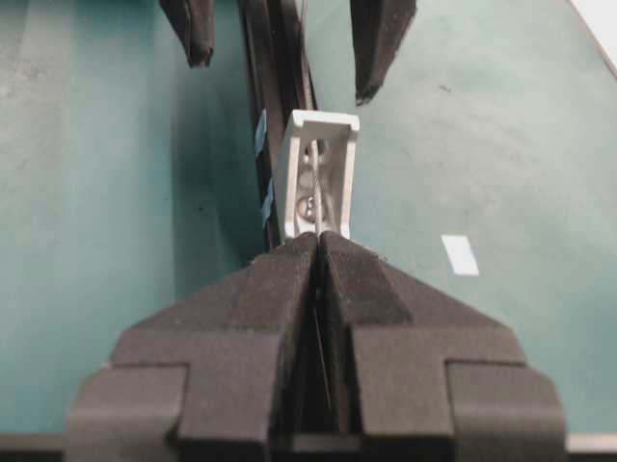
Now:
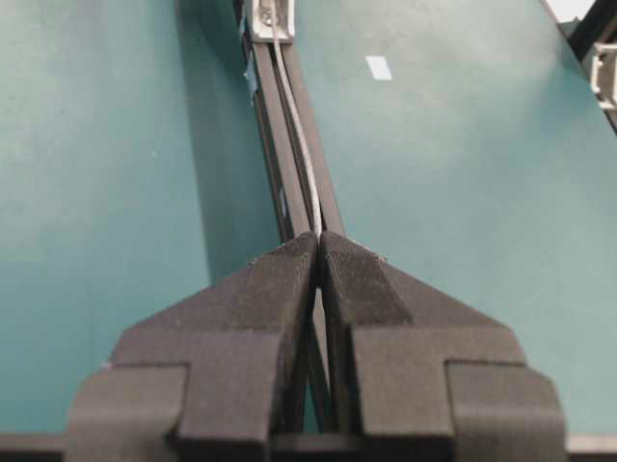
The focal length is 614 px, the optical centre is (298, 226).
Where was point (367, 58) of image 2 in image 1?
[444, 238]
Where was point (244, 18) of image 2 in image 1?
[271, 199]
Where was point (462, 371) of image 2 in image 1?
on the gripper
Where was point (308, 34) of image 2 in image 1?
[361, 198]
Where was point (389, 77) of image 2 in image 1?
[476, 270]
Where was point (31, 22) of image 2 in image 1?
out of view
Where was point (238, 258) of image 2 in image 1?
out of view
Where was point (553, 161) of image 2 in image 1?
out of view
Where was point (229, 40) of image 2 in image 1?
[248, 210]
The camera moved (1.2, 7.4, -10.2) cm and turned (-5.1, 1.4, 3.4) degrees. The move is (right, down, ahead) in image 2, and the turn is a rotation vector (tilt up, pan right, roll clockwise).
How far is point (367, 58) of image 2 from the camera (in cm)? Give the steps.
Match in image 1: (444, 238)
Lens distortion: small
Corrected for the turn = (444, 238) rotated by (5.1, -1.4, -3.4) degrees = (427, 175)
Disparity in y = 175 - 58 = 117 px
Pixels from centre = 175 - 226 = -51 px
Depth = (focal length * move down - pixels from centre * move ahead) / disparity = (614 * 7.4 - (-51) * (-10.2)) / 117 = (4543.6 - 520.2) / 117 = 4023.4 / 117 = 34.4 cm
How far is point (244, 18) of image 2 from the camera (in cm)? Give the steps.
Match in image 1: (271, 199)
Lens distortion: small
Corrected for the turn = (271, 199) rotated by (5.1, -1.4, -3.4) degrees = (252, 146)
Disparity in y = 146 - 18 = 128 px
Pixels from centre = 146 - 226 = -80 px
Depth = (focal length * move down - pixels from centre * move ahead) / disparity = (614 * 7.4 - (-80) * (-10.2)) / 128 = (4543.6 - 816) / 128 = 3727.6 / 128 = 29.1 cm
